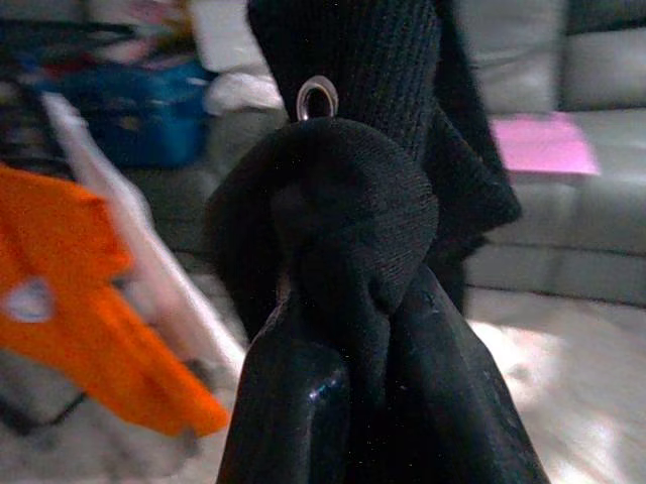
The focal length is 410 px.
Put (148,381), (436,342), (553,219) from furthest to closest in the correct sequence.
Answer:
(553,219) → (148,381) → (436,342)

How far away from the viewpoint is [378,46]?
7.5 centimetres

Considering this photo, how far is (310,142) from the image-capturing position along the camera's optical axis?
7.4 centimetres

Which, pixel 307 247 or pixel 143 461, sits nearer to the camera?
pixel 307 247

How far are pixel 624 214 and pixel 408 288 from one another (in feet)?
3.30

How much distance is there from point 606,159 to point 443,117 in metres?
1.05

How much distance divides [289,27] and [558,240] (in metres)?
0.99

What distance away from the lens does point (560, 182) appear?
886 millimetres

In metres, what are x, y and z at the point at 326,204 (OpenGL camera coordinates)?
(0.000, 0.006, -0.067)

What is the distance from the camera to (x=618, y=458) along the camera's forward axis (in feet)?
2.64

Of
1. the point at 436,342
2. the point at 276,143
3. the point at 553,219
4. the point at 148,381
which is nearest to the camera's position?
the point at 436,342

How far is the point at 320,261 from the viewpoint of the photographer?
61mm

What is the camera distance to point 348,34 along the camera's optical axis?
0.257 ft

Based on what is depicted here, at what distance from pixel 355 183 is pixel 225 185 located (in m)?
0.04

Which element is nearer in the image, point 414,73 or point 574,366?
point 414,73

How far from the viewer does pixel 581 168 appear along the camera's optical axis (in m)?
0.89

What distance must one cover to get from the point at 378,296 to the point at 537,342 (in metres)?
1.11

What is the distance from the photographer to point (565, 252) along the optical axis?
94.8cm

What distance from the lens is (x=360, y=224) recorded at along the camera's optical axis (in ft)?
0.20

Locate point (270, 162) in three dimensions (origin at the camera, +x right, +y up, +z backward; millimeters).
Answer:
(-11, 16, -83)

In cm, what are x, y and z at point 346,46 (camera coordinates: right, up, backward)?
(0.4, 3.8, -7.9)

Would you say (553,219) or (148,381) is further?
(553,219)

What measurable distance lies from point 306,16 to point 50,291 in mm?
703
